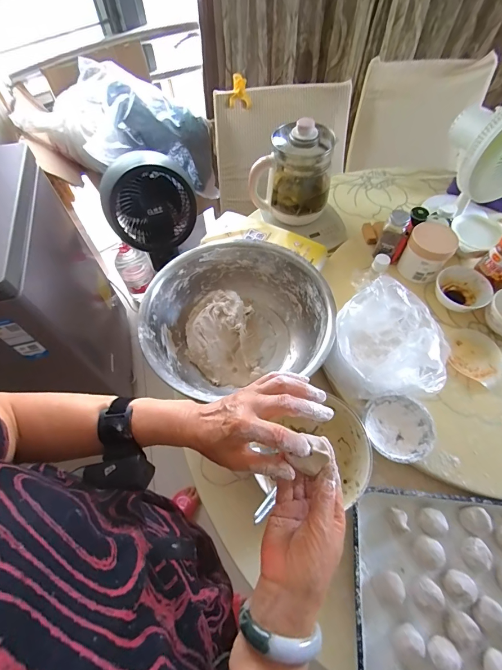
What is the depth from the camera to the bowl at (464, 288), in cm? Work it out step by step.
Edges: (434, 288), (493, 289)
Real size across the view ≈ 13.1 cm
Size in pixels = sqrt((493 - 434)^2 + (289 - 288)^2) = 59 px
Focal length ≈ 330 px
Depth = focal length * real size / size in pixels = 330 * 13.1 / 59 = 73.3 cm
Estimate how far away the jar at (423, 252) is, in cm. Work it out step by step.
Edges: (441, 223), (414, 283)
Real size across the view ≈ 15.2 cm
Size in pixels = sqrt((441 - 414)^2 + (283 - 223)^2) = 66 px
Depth = focal length * real size / size in pixels = 330 * 15.2 / 66 = 76.0 cm
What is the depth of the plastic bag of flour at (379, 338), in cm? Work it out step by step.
Edges: (386, 275), (386, 396)
Real size across the view ≈ 22.4 cm
Size in pixels = 396 - 275 = 121 px
Depth = focal length * real size / size in pixels = 330 * 22.4 / 121 = 61.1 cm
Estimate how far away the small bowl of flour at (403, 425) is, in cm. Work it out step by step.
Edges: (364, 428), (435, 428)
Real size across the view ≈ 12.7 cm
Size in pixels = 435 - 364 = 71 px
Depth = focal length * real size / size in pixels = 330 * 12.7 / 71 = 59.0 cm
